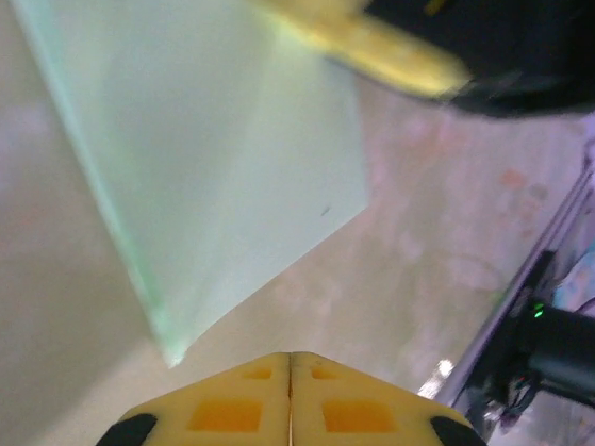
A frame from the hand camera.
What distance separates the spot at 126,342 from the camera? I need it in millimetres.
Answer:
98 millimetres
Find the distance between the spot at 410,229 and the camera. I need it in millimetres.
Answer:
198 millimetres
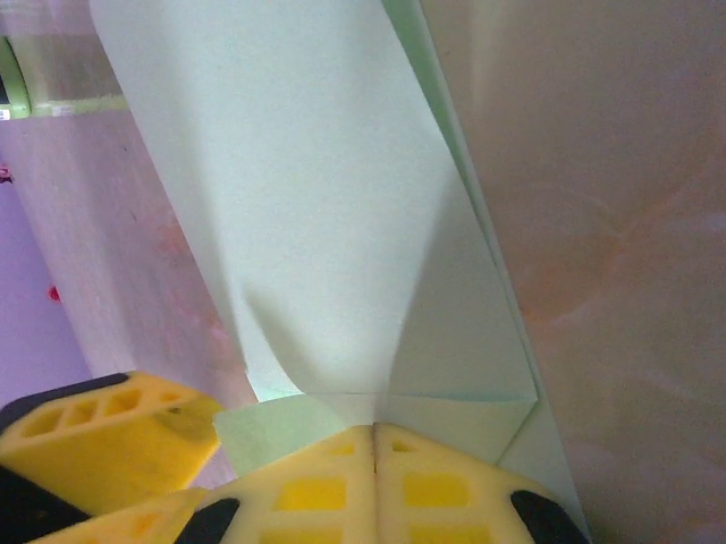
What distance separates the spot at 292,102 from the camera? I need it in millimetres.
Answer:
81 millimetres
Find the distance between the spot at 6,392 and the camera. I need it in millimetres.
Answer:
573 millimetres
